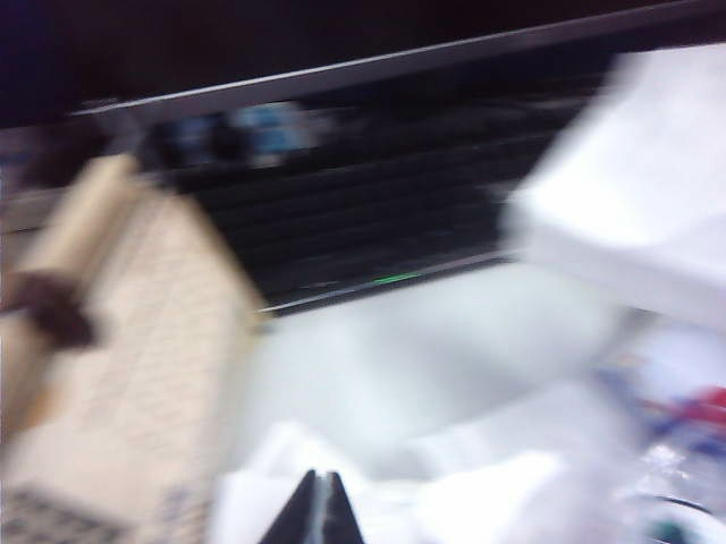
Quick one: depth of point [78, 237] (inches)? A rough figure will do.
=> Looks like 8 in.
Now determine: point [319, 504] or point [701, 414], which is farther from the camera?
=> Point [701, 414] is further away.
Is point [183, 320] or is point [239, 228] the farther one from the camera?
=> I think point [239, 228].
